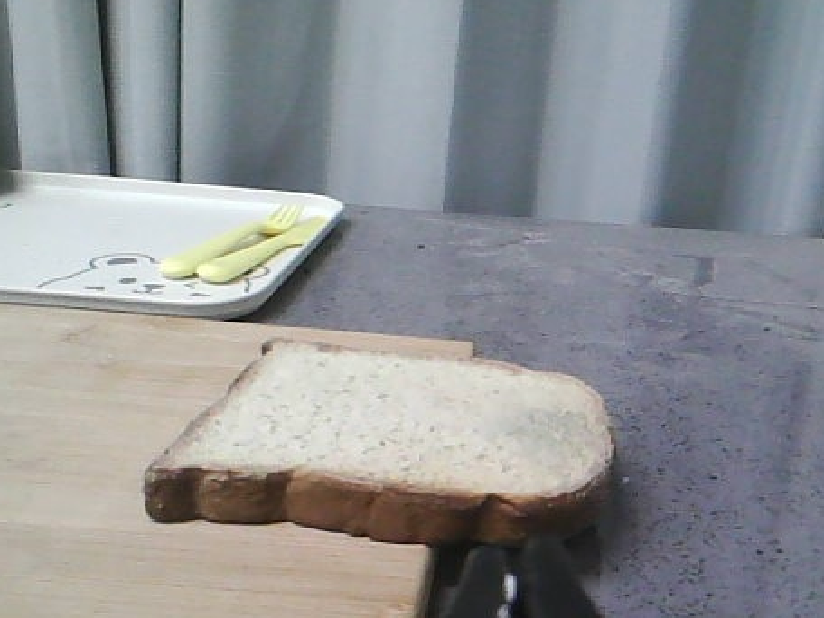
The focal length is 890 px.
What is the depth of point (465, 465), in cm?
27.8
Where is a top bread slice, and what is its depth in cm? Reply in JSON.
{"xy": [391, 447], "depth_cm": 28.6}
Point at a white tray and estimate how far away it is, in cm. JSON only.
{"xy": [62, 239], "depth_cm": 57.4}
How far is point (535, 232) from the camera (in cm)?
69.5
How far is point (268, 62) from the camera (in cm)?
73.5
